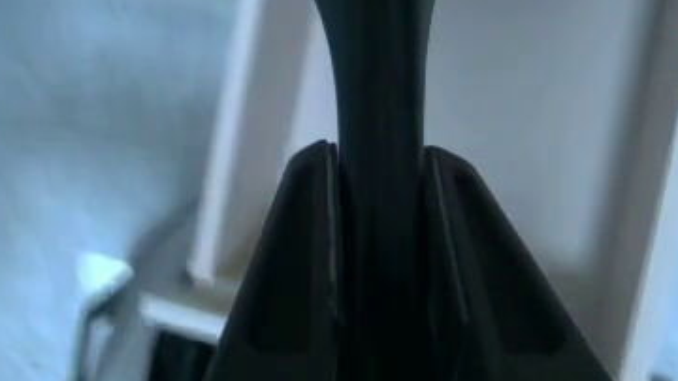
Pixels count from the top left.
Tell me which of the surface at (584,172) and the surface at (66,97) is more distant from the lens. The surface at (66,97).
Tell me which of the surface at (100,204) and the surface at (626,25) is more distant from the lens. The surface at (100,204).
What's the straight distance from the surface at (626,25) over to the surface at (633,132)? ~10.0 centimeters.
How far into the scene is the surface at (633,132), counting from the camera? ~56.5 centimeters.
